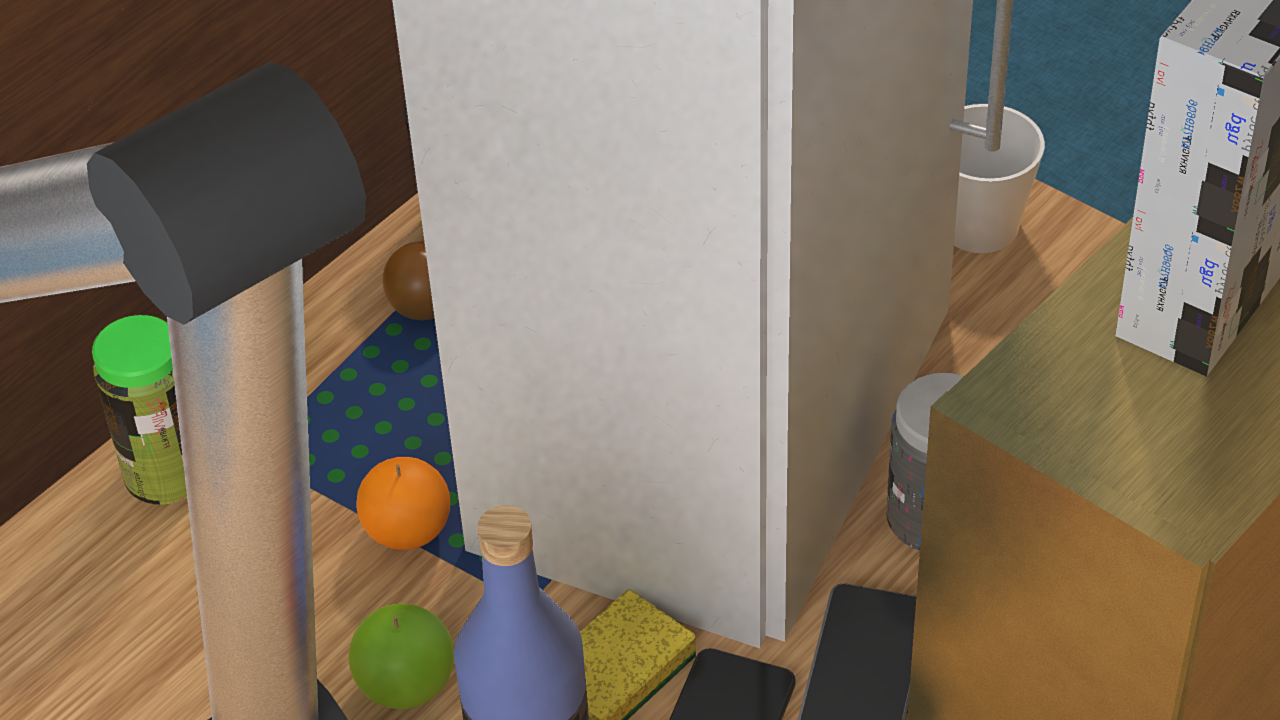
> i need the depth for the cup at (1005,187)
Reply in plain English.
192 centimetres.
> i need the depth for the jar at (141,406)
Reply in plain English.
176 centimetres.
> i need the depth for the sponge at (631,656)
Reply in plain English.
171 centimetres.
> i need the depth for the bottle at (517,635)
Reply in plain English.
147 centimetres.
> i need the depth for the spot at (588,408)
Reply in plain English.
163 centimetres.
